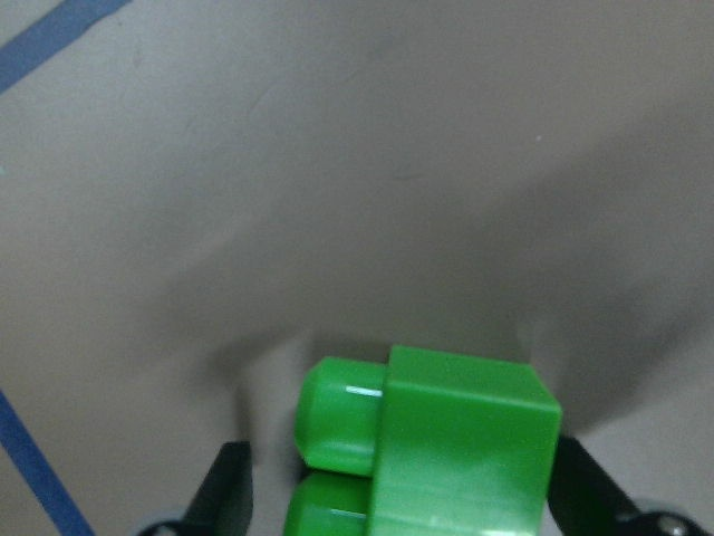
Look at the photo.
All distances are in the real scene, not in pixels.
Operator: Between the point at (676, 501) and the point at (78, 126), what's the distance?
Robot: 7.7 inches.
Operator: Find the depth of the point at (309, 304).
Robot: 5.7 inches.
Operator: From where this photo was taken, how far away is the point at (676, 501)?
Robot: 5.6 inches.
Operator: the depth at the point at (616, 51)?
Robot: 5.1 inches.
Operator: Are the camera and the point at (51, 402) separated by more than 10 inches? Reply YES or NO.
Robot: NO.
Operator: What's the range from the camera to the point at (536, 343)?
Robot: 5.5 inches.
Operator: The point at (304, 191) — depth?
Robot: 5.5 inches.
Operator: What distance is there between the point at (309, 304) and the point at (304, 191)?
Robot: 1.2 inches.
